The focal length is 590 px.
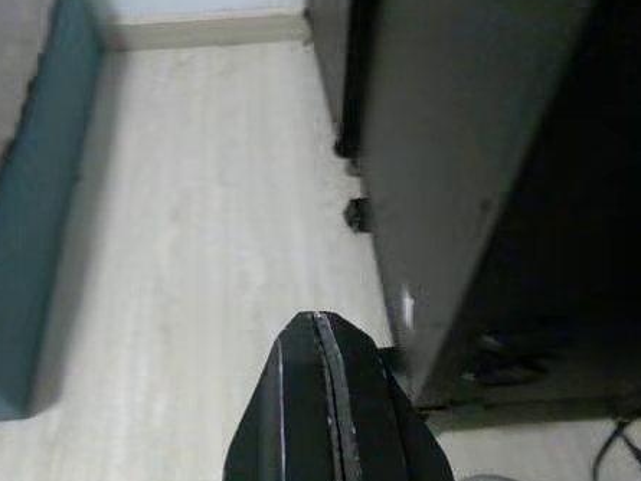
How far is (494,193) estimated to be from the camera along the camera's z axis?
0.437 m

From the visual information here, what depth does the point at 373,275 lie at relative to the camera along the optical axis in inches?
39.27

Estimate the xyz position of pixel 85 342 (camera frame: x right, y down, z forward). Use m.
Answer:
(-0.366, 0.159, 0.905)

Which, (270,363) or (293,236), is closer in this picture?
(270,363)

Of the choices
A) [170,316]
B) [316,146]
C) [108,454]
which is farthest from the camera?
[316,146]

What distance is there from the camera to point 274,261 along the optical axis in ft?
3.318

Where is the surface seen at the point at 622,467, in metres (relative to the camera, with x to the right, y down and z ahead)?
(0.397, 0.301, 0.822)

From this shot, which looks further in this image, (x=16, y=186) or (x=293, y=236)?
(x=293, y=236)

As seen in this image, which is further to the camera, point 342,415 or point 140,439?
point 140,439

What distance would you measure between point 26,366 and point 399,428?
2.896 feet

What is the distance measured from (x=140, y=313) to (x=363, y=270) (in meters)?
0.371

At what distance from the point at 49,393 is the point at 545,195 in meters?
0.746

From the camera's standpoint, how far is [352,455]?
7.2 centimetres

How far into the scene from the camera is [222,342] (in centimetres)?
91.1

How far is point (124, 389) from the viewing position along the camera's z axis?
856mm

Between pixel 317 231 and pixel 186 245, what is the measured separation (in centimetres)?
23.1

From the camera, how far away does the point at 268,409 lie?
0.260 feet

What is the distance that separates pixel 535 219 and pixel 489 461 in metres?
0.497

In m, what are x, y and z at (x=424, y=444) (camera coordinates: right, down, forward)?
(0.014, 0.027, 0.079)

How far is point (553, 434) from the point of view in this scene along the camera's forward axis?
33.30 inches

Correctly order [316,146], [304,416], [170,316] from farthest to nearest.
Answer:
[316,146] > [170,316] > [304,416]

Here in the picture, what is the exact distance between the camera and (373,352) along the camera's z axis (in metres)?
0.092

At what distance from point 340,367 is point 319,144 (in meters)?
1.134
